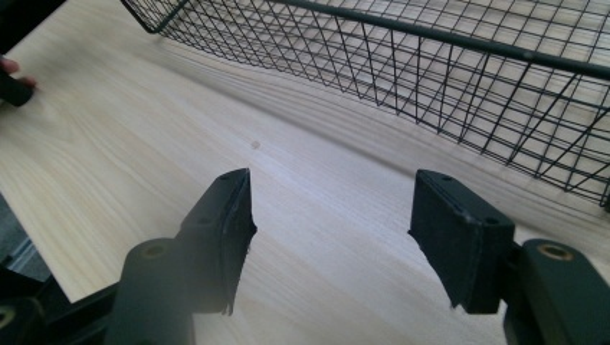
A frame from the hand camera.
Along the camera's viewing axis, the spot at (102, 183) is 23.8 cm out.
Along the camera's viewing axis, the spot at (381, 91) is 20.3 cm out.
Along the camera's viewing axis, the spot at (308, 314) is 15.7 cm out.
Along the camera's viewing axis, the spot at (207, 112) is 24.0 cm out.
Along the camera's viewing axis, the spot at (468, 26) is 20.6 cm out.
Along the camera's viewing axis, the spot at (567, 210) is 14.5 cm out.
